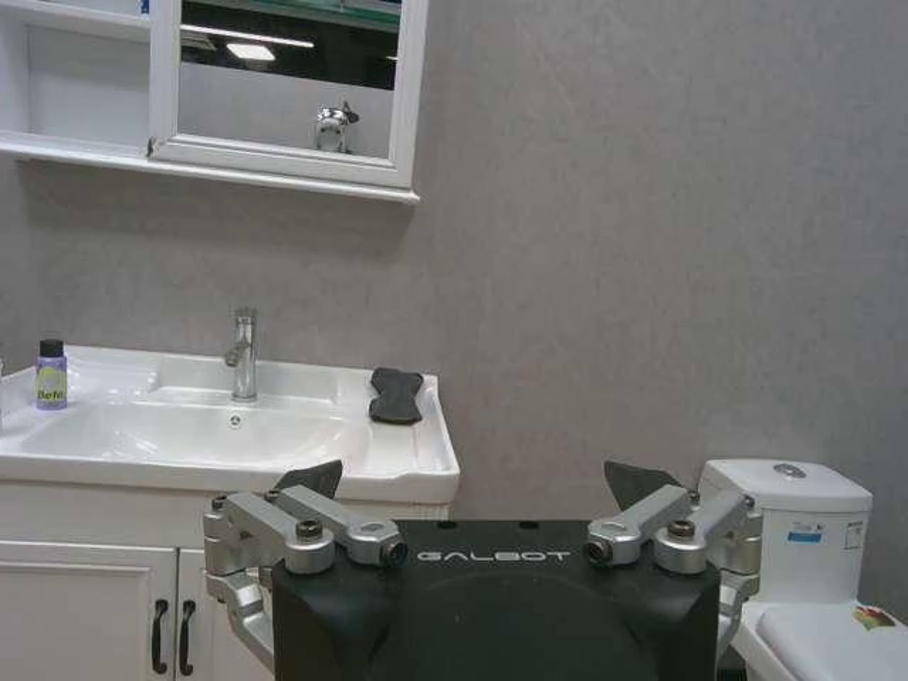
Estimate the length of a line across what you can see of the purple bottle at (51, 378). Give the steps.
Physical size ≈ 12.4 cm
Opposite edges: (51, 339), (51, 409)
Size in the image = 409 - 339 = 70 px
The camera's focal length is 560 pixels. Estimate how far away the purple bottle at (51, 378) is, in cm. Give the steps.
Depth = focal length × physical size / size in the image = 560 × 12.4 / 70 = 99.2 cm
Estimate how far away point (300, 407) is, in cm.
116.0
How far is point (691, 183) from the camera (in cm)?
121.2
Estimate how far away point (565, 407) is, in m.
1.30
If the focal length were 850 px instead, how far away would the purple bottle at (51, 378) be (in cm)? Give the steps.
Depth = focal length × physical size / size in the image = 850 × 12.4 / 70 = 150.6 cm
